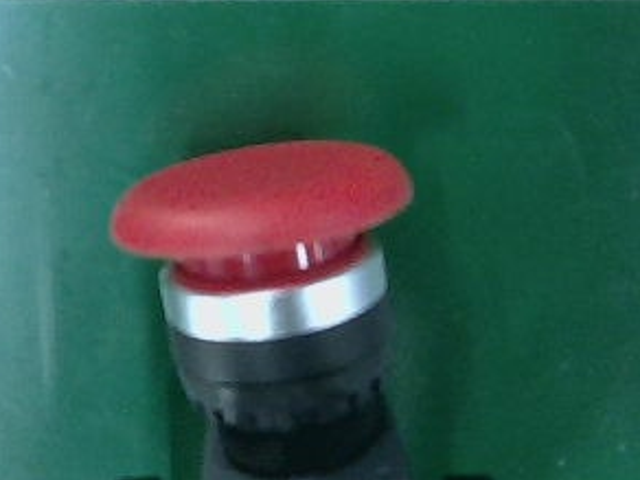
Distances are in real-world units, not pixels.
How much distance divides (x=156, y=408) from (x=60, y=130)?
4.6 cm

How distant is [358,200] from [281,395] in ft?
0.090

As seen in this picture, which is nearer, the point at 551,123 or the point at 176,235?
the point at 176,235

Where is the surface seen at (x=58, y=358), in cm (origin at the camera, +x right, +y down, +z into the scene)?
(-4.1, 1.9, 15.7)

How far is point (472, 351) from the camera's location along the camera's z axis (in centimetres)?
16.0

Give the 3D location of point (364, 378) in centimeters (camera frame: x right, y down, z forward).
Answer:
(0.6, 1.8, 13.8)

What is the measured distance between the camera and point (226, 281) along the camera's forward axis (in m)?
0.134

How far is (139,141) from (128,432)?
46mm

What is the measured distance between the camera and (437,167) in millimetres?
154

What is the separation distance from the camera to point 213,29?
5.80 inches

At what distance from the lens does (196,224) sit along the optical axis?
0.429 ft

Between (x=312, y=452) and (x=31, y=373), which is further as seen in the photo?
(x=31, y=373)

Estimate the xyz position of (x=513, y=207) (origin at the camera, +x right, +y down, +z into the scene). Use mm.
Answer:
(29, -5, 156)

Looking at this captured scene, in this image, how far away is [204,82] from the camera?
14.9 cm

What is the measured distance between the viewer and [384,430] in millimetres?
143

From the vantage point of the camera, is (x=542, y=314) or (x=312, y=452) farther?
(x=542, y=314)

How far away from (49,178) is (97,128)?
0.011 meters

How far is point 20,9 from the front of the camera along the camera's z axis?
0.146m

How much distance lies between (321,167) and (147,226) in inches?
0.97

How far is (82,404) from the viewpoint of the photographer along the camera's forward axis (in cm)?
15.9
